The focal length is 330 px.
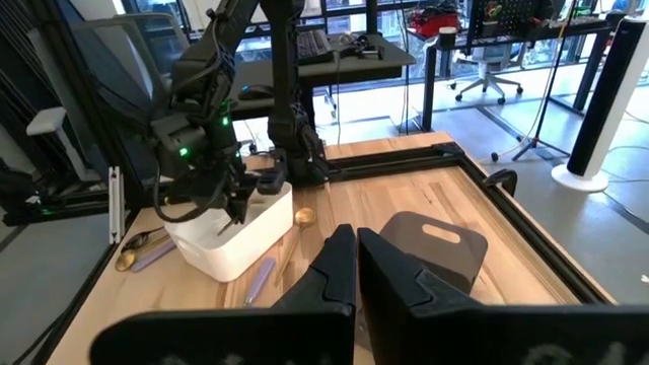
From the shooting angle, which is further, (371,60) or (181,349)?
(371,60)

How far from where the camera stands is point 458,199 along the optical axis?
660 mm

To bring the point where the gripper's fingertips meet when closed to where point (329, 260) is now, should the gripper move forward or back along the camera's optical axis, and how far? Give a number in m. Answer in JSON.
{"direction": "back", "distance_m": 0.032}

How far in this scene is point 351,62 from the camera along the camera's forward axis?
1.077 metres

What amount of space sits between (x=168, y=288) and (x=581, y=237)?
6.518ft

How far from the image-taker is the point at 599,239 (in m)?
1.699

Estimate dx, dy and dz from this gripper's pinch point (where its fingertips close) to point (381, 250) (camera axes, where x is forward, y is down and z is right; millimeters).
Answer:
(-25, -1, 3)

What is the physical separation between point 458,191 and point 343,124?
8.127 feet

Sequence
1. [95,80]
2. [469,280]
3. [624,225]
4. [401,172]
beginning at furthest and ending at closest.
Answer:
[624,225] → [401,172] → [95,80] → [469,280]

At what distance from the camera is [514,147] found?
254.8 centimetres

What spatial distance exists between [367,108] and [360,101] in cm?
22.2

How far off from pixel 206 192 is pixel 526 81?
4.046 meters

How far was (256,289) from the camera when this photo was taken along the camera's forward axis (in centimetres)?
50.7

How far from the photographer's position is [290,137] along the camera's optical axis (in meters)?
0.656

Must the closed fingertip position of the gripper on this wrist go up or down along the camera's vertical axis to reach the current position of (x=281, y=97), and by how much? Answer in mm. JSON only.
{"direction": "up", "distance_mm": 181}

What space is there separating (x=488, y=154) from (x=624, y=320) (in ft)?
8.971

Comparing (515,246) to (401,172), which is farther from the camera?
(401,172)

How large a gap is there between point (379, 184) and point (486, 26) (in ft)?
6.095

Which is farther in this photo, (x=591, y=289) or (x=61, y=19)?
(x=61, y=19)

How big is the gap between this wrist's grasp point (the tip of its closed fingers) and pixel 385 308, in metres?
0.040

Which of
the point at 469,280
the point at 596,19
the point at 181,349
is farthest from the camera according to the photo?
the point at 596,19

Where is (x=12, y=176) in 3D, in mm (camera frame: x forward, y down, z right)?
(661, -11, -648)

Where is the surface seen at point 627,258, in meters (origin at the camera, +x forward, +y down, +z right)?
(1.585, 0.371, 1.445)

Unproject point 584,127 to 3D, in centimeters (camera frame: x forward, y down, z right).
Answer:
(198.1, -33.5, 154.6)

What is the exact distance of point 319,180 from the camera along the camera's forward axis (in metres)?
0.733

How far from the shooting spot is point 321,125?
309.2 cm

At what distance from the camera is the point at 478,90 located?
11.878 ft
